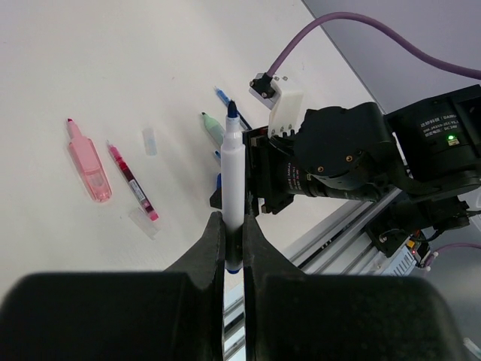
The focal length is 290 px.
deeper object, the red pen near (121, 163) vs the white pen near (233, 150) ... The red pen
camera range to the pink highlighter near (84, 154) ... 35.6 centimetres
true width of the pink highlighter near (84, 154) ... 2.6 centimetres
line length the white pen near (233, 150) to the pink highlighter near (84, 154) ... 31.7 centimetres
